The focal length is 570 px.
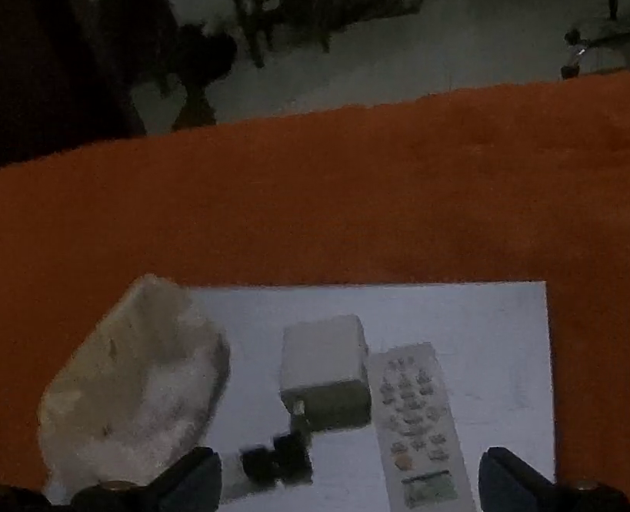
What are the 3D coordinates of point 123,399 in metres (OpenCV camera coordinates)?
(-0.140, 0.101, 0.391)

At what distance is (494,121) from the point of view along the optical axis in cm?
68.8

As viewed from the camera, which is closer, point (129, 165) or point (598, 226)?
point (598, 226)

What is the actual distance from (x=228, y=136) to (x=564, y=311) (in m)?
0.605

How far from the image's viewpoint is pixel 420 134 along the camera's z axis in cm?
71.4

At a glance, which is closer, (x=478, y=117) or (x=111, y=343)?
(x=111, y=343)

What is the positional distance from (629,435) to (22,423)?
54.4 cm

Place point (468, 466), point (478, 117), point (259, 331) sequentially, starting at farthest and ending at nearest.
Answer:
1. point (478, 117)
2. point (259, 331)
3. point (468, 466)

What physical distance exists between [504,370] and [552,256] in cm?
15.8

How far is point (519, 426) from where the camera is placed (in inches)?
13.59

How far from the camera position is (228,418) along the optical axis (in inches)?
15.54

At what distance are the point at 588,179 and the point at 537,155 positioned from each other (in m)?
0.079

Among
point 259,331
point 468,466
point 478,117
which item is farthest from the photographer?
point 478,117

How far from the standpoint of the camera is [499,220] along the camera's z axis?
1.809 ft

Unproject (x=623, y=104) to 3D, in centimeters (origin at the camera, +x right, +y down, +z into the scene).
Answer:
(38.4, -20.3, 63.7)

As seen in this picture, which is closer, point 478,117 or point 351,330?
point 351,330

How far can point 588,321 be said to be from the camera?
16.48 inches

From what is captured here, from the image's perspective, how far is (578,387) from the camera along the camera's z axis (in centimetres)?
37.4

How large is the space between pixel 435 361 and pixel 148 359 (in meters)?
0.206

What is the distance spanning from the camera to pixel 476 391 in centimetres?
37.1

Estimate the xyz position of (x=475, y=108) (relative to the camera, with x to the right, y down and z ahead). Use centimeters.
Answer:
(20.6, -19.6, 71.3)

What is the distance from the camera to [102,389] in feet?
1.266

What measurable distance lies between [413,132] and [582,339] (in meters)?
0.393
